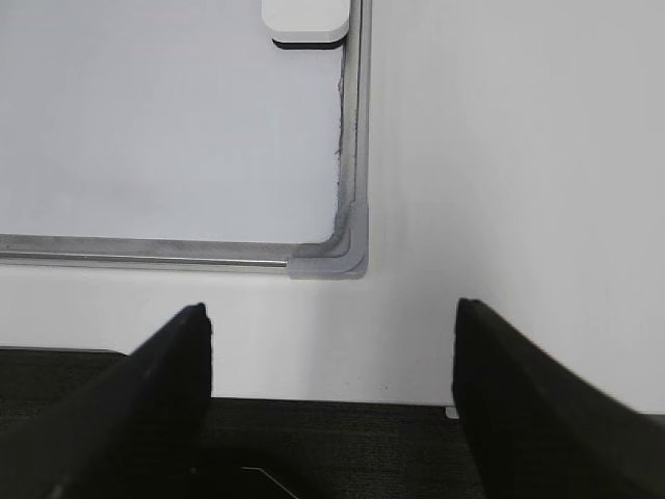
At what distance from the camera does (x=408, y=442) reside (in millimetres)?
847

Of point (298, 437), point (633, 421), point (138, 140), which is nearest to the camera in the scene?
point (633, 421)

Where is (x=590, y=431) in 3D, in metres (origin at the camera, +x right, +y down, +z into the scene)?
(0.035, 0.028, 0.071)

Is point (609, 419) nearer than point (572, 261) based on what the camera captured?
Yes

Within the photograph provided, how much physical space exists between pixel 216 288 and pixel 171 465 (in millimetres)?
228

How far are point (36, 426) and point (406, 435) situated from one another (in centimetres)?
85.5

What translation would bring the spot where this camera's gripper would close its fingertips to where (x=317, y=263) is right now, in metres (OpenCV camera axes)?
(-0.009, -0.006, 0.182)

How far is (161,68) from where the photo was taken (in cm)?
37.2

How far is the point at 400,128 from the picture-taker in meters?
0.35

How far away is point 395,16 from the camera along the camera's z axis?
38.1 centimetres

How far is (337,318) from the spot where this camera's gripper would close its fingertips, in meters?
0.19

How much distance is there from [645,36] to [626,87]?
4.7cm

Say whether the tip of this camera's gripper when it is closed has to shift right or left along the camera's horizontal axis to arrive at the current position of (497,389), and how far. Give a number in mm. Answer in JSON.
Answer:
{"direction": "right", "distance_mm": 31}

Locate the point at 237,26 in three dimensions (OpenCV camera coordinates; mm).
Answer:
(-72, -151, 380)

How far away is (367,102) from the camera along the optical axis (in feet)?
1.15

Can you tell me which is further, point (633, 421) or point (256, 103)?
point (256, 103)

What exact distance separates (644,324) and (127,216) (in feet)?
1.05

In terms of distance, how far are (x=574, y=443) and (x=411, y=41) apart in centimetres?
34.7

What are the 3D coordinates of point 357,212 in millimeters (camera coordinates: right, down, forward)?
(14, -11, 315)

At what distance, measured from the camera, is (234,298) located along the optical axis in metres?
0.31

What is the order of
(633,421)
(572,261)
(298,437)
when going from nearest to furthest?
(633,421) < (572,261) < (298,437)

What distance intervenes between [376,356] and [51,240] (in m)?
0.22

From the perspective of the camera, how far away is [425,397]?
28.6 cm

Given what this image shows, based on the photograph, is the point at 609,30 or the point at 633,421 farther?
the point at 609,30

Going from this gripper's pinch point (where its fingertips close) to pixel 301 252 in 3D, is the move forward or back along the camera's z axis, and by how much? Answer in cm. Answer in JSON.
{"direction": "forward", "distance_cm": 18.7}

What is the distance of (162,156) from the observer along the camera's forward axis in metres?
0.35

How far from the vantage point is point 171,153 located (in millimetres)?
346
